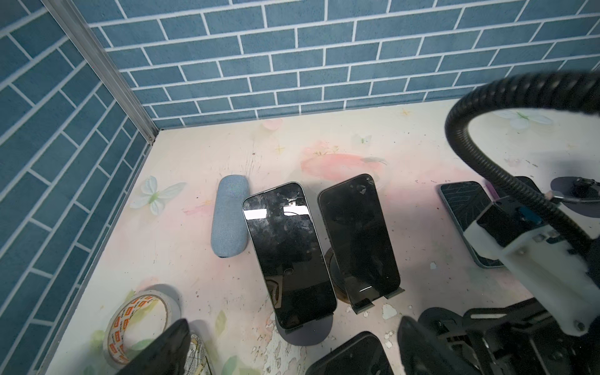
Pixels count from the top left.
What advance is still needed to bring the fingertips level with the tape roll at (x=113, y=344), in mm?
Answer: Around 120 millimeters forward.
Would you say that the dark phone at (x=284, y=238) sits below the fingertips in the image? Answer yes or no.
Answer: No.
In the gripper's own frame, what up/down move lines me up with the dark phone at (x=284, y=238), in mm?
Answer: It's 48 millimeters down.
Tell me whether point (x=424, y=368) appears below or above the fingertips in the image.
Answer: Point (x=424, y=368) appears below the fingertips in the image.
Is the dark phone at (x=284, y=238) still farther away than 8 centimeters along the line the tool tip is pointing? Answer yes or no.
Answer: Yes.
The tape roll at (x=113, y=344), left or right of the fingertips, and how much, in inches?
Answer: My estimate is 9.6 inches left.
